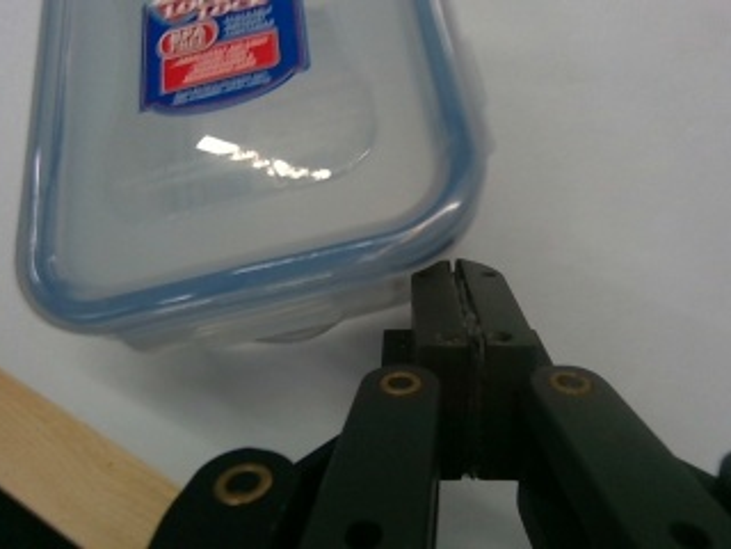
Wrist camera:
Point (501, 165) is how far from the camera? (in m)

0.159 meters

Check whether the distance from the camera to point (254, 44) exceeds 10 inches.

no

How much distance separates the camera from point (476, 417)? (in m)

0.077 meters

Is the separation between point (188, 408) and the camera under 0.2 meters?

yes

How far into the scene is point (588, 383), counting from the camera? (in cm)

7.0 centimeters

